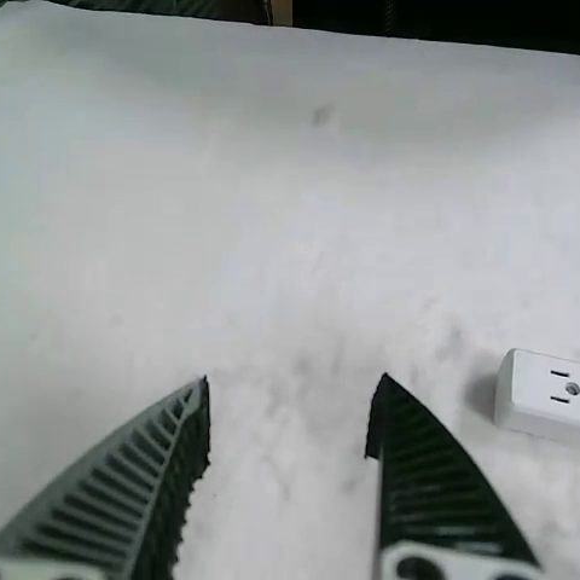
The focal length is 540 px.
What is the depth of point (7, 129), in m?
0.41
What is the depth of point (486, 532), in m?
0.08
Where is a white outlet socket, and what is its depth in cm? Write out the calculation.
Location: (561, 392)
Endpoints: (556, 439), (571, 362)
Size in the image = sqrt((571 - 556)**2 + (439 - 362)**2) = 78 px
Real size ~ 3.2 cm
Distance = focal length * real size / size in the image = 540 * 3.2 / 78 = 22.2 cm
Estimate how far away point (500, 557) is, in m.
0.08
